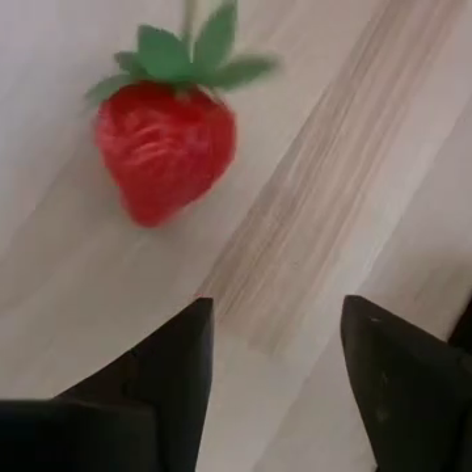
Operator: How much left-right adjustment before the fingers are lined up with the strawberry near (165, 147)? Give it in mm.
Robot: About 23mm to the left.
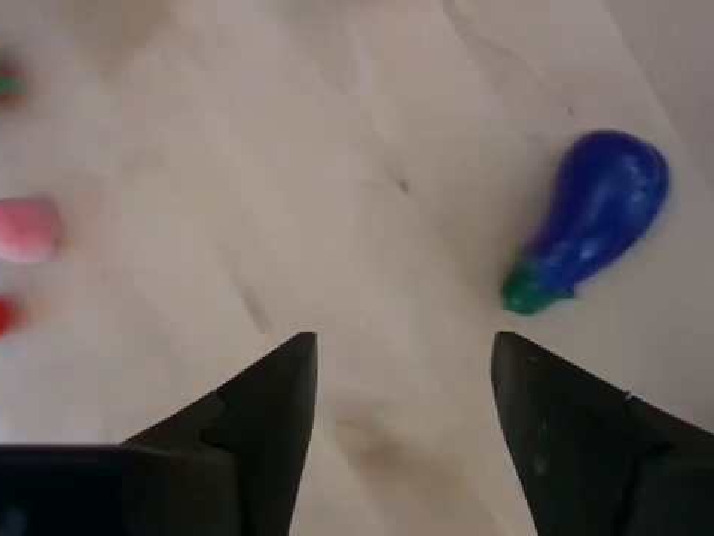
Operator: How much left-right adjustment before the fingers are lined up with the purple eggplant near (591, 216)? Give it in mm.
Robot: About 63mm to the right.
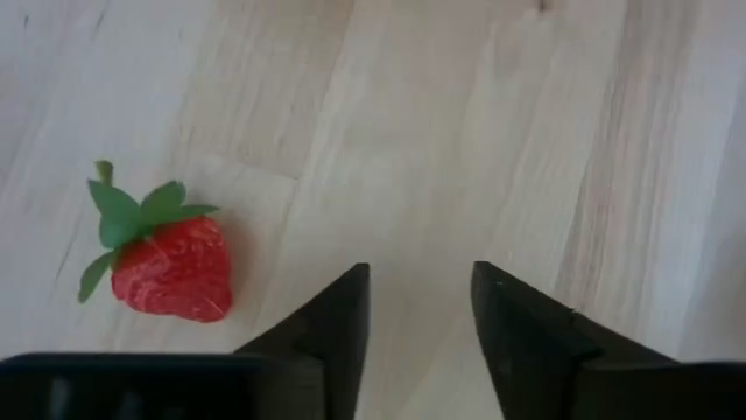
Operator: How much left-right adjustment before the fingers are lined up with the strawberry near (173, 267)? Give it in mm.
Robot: About 65mm to the left.
